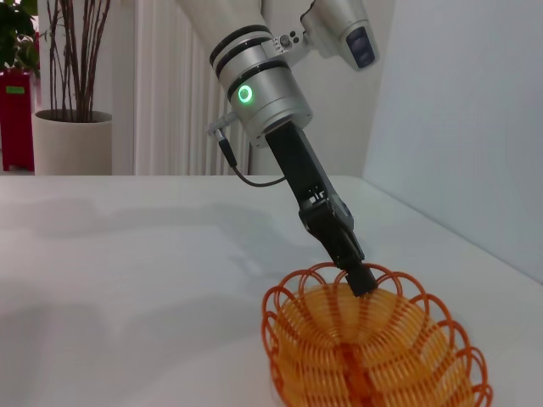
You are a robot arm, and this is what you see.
Query: Depth estimate for the potted plant at (71,141), please. Roughly is fine. Say it as you would aloud.
Result: two thousand one hundred forty-nine millimetres
Query: From where this photo was taken, how far away is the spot at (51,379)? Roughly is fine. Say it as you would aloud.
Result: three hundred thirty-four millimetres
Query: Is distance camera to the spot at (14,161) smaller than 1800 millimetres?
Result: no
Query: Tell me how far into the scene the spot at (126,21) sits, measured from the camera. Roughly is fine. Say it as you would aloud.
Result: one thousand six hundred sixty-one millimetres
Query: What's the z-distance of the spot at (500,308) from the camera? Roughly is fine. Say it as you would aloud.
Result: four hundred eighty-seven millimetres
Query: Need depth of the spot at (347,309) from the camera. Roughly is fine. Say it as you would aloud.
Result: four hundred nine millimetres
